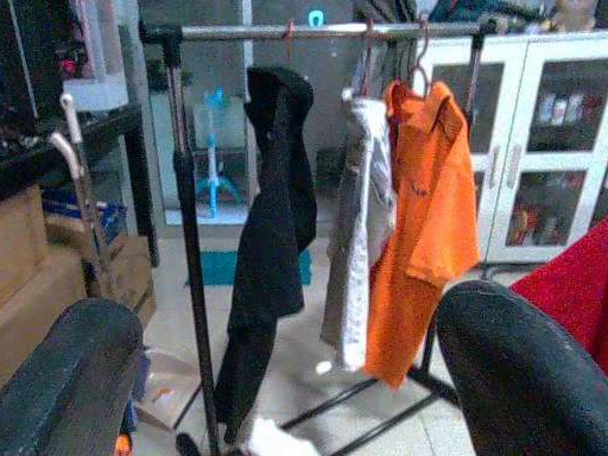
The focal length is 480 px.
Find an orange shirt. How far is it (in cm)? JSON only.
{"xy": [424, 226], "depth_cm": 83.3}
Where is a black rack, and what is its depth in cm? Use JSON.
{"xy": [189, 238], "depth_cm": 75.0}
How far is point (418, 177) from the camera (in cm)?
86.3
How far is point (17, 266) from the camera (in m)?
1.068
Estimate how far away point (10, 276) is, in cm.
104.4
